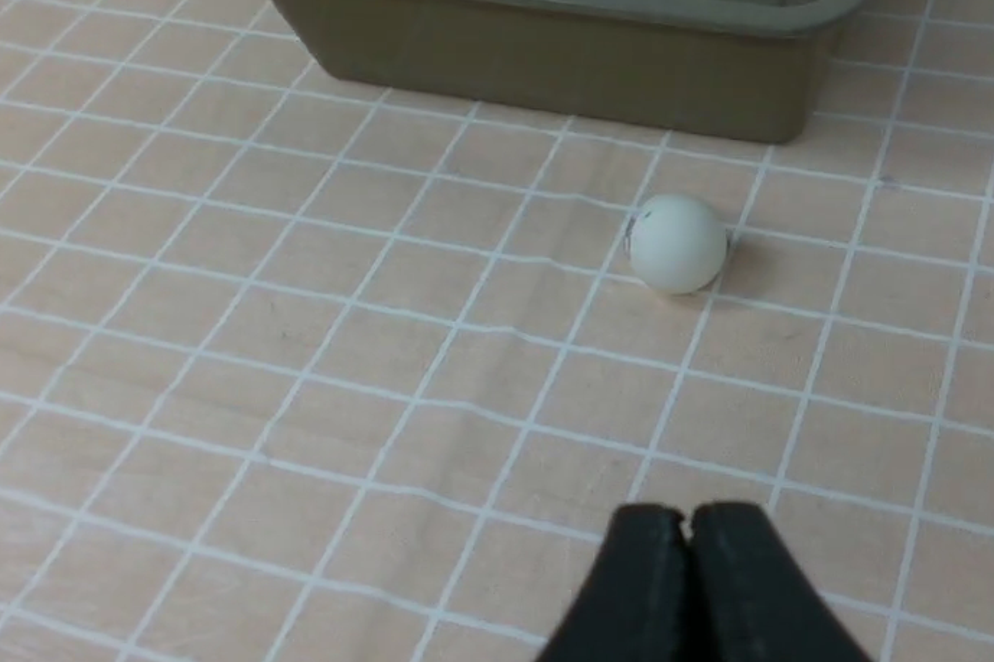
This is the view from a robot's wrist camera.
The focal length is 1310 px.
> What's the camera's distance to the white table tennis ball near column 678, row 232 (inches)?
19.7in
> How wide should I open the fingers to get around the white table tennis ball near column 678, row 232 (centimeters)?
3.8cm
